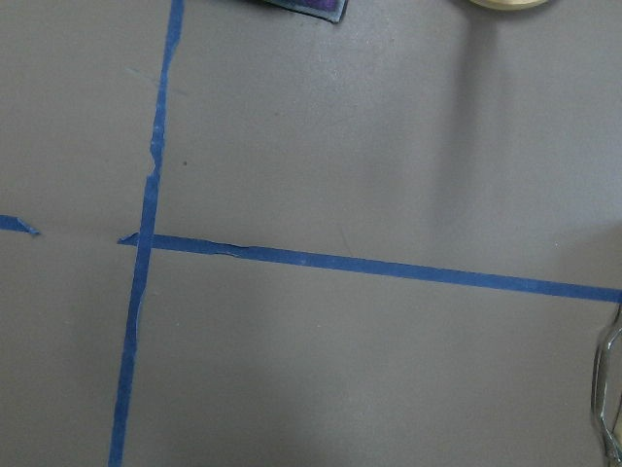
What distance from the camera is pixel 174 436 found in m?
0.317

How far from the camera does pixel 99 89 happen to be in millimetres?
318

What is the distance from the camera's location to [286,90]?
324mm

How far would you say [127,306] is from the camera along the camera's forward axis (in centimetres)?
31.7

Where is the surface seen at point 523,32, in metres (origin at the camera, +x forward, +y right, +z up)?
(0.331, 0.156, 0.147)

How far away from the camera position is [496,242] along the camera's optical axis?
12.93 inches

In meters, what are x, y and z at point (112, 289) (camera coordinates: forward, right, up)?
(0.317, -0.141, -0.040)

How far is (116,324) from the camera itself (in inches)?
12.46

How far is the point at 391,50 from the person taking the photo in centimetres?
32.7

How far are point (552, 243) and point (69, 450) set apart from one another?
376 millimetres

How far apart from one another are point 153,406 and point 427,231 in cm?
23.2

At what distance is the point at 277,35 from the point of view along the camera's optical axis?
32.4 cm

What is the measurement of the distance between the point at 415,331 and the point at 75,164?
27.0cm

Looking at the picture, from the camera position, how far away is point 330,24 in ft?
1.068

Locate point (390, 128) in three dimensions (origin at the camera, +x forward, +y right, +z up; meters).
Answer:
(0.326, 0.057, 0.075)

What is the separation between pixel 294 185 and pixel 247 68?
0.090 metres

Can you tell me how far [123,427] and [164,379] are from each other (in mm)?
44

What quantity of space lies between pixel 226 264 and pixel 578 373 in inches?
10.61
